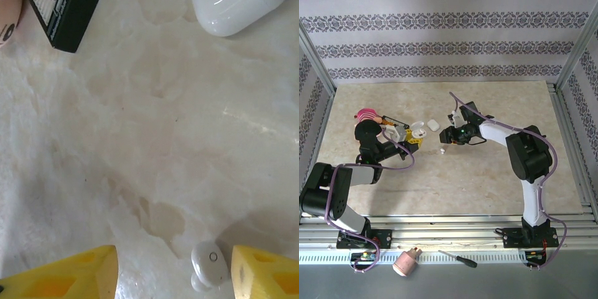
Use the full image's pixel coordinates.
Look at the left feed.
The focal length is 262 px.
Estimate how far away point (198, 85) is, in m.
0.137
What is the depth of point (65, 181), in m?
0.239
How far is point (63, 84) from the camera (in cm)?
23.5
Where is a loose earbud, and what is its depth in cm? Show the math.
Location: (209, 265)
Edges: (209, 241), (209, 288)
Size in pixels = 288 - 241 = 47 px
Actual size ≈ 2.2 cm
Depth = focal length * actual size / size in pixels = 262 * 2.2 / 47 = 12.3 cm
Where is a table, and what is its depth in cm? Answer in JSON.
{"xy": [160, 131], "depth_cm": 15.7}
